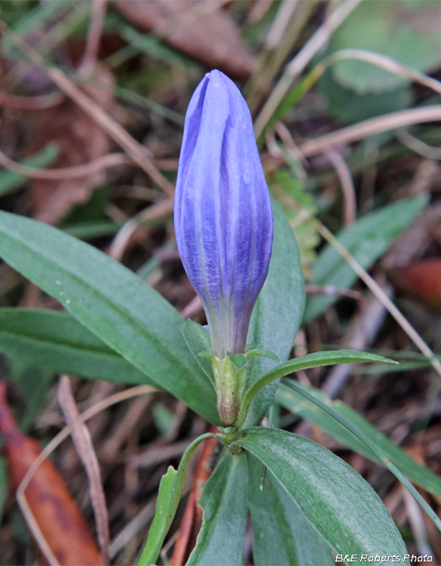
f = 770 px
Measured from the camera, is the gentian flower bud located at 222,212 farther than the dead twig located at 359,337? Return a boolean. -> false
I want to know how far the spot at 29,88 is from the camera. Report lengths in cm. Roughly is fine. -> About 17 cm from the camera.
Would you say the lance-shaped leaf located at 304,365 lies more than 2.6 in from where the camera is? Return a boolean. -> true
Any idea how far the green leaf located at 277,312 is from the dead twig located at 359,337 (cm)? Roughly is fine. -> About 4 cm apart.
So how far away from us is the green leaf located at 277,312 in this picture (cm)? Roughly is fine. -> It's 10 cm away.
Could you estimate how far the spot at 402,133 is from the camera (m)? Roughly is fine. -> Depth: 0.15 m.
